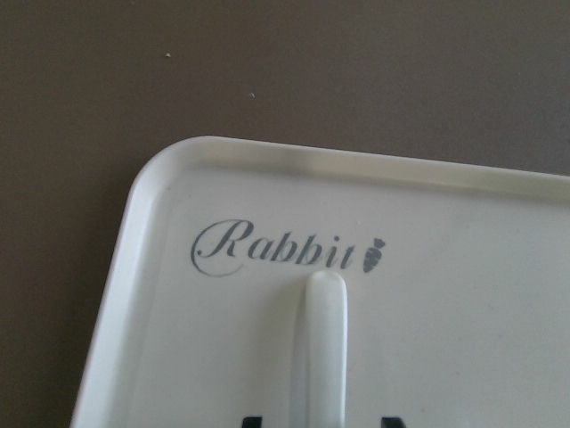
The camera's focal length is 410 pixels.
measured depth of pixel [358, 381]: 17.1 centimeters
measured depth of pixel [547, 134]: 21.4 centimeters
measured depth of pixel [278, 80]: 22.0 centimeters
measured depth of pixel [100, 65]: 22.0 centimeters
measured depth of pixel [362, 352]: 17.5 centimeters
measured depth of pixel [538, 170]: 20.7 centimeters
